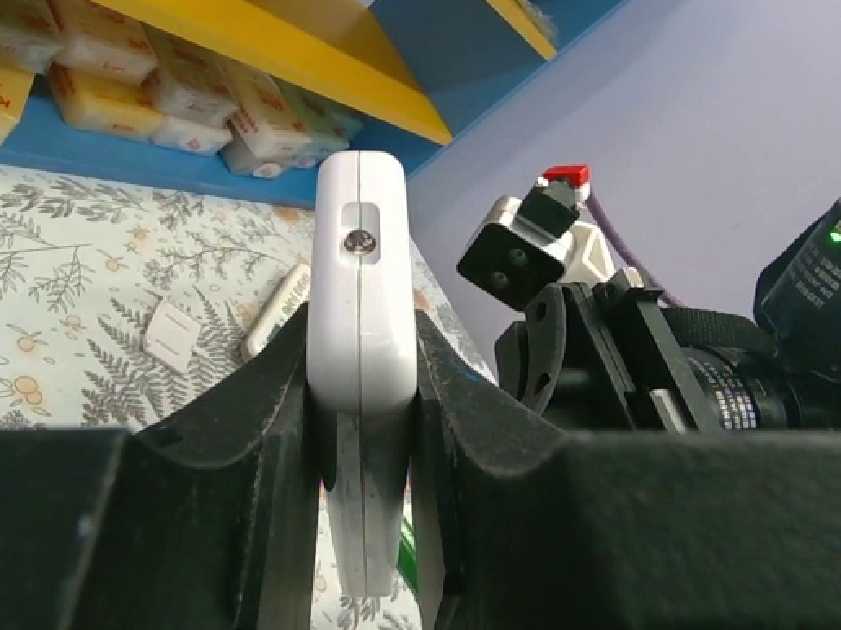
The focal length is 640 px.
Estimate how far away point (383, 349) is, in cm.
9.7
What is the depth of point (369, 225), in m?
0.111
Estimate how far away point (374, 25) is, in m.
0.716
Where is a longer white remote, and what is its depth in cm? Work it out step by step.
Position in the image: (361, 297)
Opposite edges: (308, 374), (416, 374)
Size in pixels = 416 − 308 = 108 px
Real size ≈ 1.6 cm
Depth = focal length × real size ÷ size in pixels = 640 × 1.6 ÷ 108 = 9.5 cm
